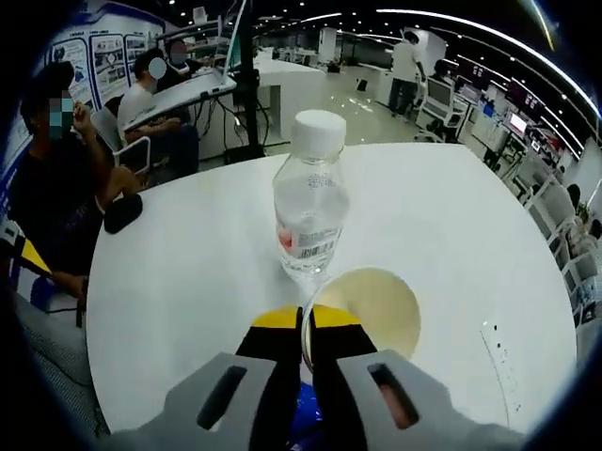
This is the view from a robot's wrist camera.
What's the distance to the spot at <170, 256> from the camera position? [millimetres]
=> around 227mm
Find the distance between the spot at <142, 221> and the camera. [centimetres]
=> around 26.0cm
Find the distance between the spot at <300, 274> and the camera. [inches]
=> around 8.1in
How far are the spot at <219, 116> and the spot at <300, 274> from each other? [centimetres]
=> around 163.7cm
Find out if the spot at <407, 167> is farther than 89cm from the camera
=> no
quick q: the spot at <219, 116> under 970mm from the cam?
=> no
